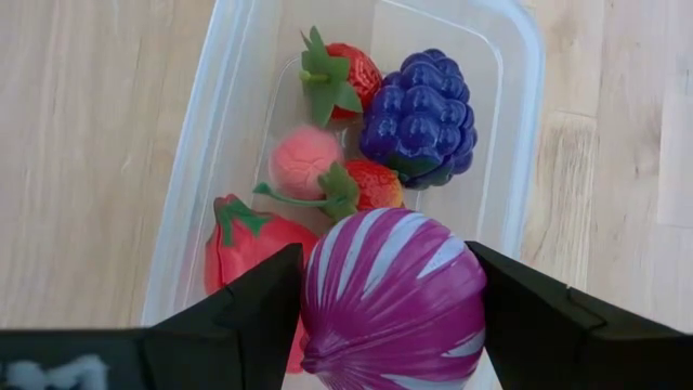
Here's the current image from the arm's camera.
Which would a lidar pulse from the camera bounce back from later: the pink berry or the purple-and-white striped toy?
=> the pink berry
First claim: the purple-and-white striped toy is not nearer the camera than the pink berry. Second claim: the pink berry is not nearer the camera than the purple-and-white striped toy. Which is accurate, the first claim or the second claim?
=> the second claim
